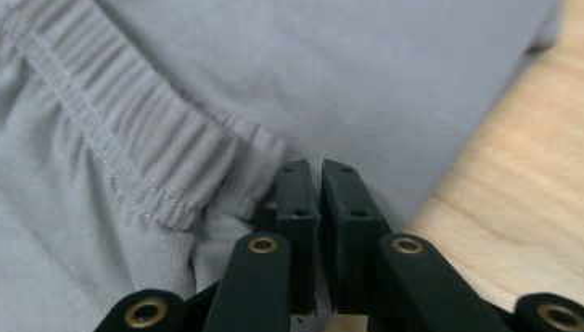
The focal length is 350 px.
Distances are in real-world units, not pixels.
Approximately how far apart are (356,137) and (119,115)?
0.077 metres

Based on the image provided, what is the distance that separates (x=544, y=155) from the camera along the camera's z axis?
0.415ft

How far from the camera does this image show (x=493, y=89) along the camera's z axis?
0.122m

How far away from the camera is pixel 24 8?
0.134 meters

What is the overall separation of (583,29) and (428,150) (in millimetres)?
105

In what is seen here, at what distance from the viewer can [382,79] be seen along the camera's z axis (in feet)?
0.410

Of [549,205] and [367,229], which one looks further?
[549,205]

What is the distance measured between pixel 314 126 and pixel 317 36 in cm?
4.5

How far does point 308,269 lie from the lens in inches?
3.11

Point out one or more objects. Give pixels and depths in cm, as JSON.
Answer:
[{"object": "gathered waistband", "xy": [123, 134], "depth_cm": 10.8}]

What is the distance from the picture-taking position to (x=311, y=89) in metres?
0.127

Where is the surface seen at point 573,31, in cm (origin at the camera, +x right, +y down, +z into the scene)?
(11.7, -5.6, 15.1)

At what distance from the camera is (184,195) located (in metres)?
0.097

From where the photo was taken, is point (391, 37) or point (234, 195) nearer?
point (234, 195)

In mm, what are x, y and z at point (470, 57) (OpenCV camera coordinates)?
(64, -39, 128)

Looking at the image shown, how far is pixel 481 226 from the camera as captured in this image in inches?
4.57

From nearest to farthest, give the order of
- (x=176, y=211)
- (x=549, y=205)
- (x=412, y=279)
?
(x=412, y=279)
(x=176, y=211)
(x=549, y=205)

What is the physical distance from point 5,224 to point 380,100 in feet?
0.412
